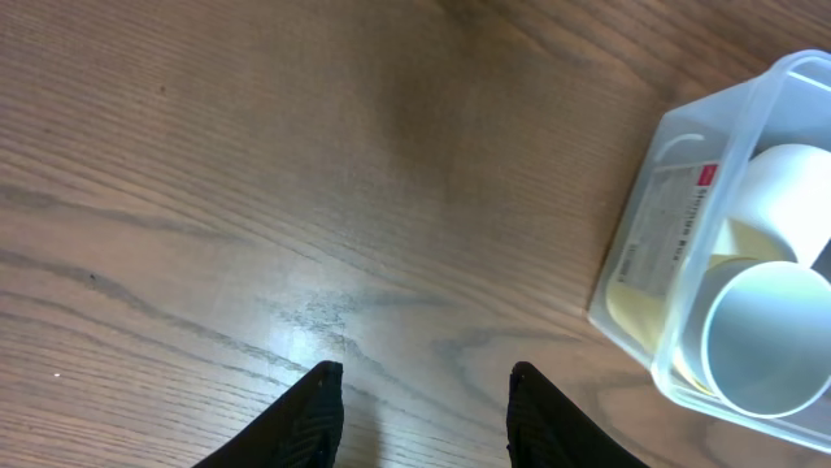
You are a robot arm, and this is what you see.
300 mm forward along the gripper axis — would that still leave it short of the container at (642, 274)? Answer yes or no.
no

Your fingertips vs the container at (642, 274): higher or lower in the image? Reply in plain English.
In the image, the fingertips appear lower than the container at (642, 274).

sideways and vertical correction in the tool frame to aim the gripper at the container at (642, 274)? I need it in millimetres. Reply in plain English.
The alignment correction needed for the container at (642, 274) in the gripper frame is 131 mm right and 55 mm down.

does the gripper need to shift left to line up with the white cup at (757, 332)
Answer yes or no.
no

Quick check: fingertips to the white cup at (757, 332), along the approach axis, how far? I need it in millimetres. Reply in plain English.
Moving straight along its axis, the tool tip reaches the level of the white cup at (757, 332) after 101 mm.

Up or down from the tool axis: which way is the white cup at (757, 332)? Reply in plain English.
To aim directly at the white cup at (757, 332), the end effector must shift, in its own frame, down.

